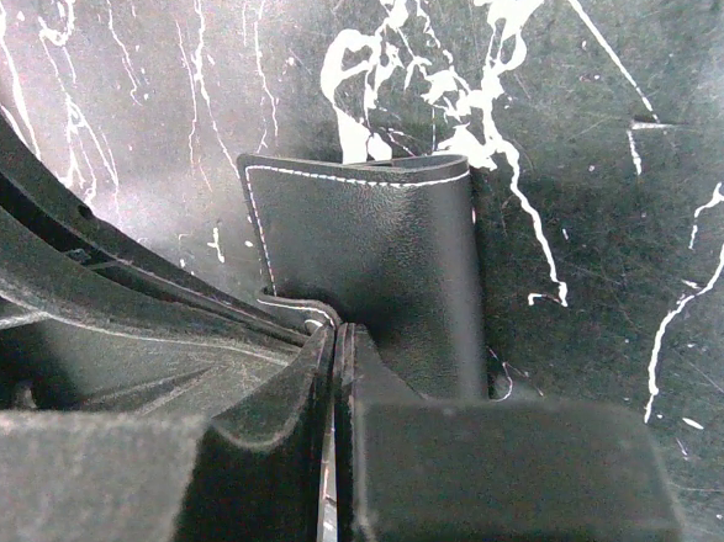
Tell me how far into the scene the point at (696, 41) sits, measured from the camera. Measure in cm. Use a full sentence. The depth of the point at (696, 41) is 8.7 centimetres.
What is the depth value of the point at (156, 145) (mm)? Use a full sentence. The depth of the point at (156, 145) is 190 millimetres.
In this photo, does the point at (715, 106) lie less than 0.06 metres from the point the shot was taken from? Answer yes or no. no
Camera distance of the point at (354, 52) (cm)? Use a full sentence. The point at (354, 52) is at a depth of 12.5 centimetres.
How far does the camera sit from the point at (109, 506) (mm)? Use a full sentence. The point at (109, 506) has a depth from the camera of 30 millimetres.
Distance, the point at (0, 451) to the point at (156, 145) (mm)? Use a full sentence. The point at (156, 145) lies at a distance from the point at (0, 451) of about 179 millimetres.
